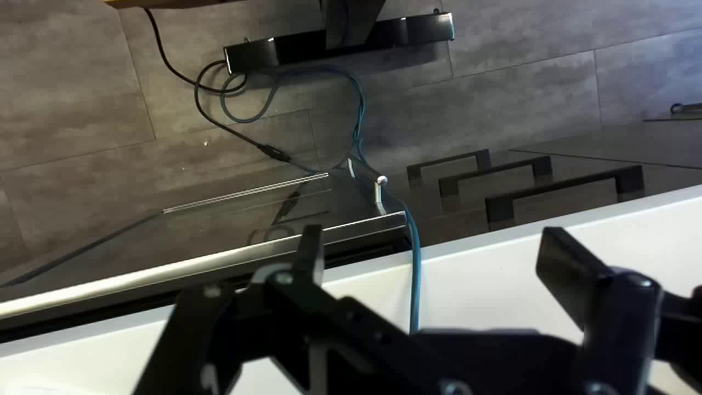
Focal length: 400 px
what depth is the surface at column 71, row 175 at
119.5 centimetres
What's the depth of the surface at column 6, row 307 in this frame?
46.1 centimetres
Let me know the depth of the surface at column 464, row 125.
122.3 centimetres
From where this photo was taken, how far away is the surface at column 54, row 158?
118.3 centimetres
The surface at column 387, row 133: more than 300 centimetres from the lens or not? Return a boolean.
false
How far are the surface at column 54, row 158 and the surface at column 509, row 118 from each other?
136.1 centimetres
